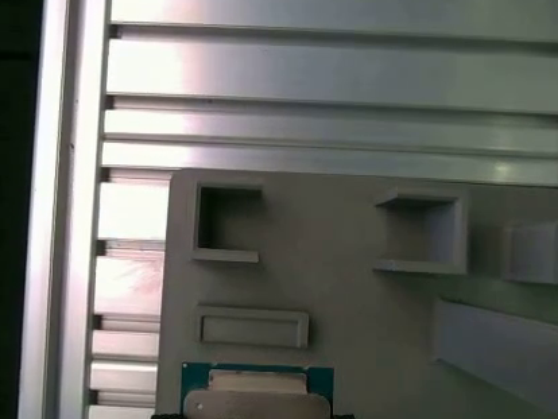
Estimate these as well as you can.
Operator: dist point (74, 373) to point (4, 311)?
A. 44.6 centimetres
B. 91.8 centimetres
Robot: B. 91.8 centimetres
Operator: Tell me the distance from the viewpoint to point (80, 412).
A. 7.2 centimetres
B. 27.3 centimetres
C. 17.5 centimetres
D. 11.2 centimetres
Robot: B. 27.3 centimetres
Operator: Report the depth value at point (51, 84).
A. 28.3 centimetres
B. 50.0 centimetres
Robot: A. 28.3 centimetres
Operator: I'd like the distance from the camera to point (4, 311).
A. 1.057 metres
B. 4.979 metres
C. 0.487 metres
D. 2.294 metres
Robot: A. 1.057 metres
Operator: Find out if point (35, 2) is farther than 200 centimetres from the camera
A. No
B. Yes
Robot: A. No
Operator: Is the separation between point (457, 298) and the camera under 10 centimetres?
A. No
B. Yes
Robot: A. No
